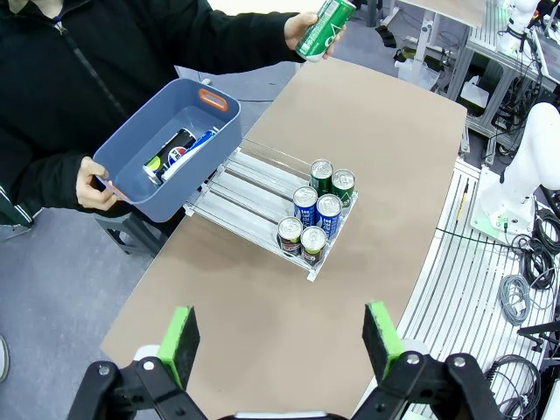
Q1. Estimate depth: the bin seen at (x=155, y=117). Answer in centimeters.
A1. 65.0cm.

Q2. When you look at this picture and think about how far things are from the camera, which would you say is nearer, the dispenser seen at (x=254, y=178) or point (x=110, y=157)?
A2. Point (x=110, y=157) is closer.

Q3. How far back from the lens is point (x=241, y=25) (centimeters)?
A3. Close to 62.0cm.

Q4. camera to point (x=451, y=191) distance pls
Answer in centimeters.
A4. I'd say 93.0cm.

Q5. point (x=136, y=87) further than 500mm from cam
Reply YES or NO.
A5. YES

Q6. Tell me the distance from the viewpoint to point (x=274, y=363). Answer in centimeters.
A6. That's 63.1cm.

